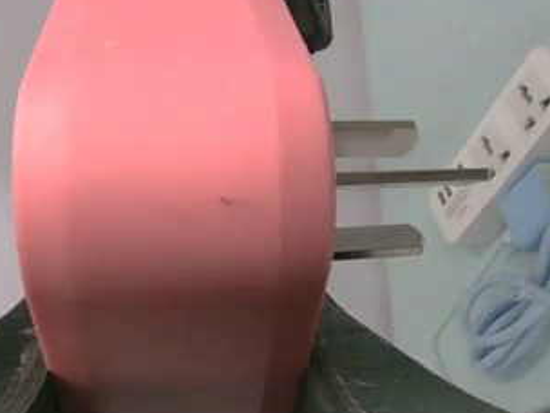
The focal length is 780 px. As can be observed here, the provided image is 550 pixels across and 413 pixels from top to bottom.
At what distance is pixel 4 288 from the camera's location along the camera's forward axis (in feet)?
1.956

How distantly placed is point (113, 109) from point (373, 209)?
2.205 feet

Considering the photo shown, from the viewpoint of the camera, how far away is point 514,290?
0.545m

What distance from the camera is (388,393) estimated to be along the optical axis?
0.265 feet

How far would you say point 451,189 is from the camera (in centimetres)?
59.3

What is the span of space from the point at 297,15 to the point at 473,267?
18.35 inches

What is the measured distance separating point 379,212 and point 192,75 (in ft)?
2.200

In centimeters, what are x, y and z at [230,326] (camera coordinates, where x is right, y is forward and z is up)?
(-0.5, 8.1, -1.2)

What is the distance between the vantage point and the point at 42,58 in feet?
0.252

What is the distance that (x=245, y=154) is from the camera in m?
0.073

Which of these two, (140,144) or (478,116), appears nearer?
(140,144)

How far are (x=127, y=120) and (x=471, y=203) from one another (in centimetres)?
52.1

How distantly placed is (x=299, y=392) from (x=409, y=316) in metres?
0.616

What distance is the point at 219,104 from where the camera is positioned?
7.5 cm

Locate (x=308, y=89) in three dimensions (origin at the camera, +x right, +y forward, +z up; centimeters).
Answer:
(0.3, 7.7, 1.2)

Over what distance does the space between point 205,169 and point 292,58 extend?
0.052 ft

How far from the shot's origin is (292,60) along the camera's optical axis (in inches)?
3.12

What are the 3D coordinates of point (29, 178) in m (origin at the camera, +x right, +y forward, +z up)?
(-0.023, 0.071, 0.003)

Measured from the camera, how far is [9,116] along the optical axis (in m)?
0.624

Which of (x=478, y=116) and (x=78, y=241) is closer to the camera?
(x=78, y=241)

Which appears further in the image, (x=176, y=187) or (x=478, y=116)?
(x=478, y=116)
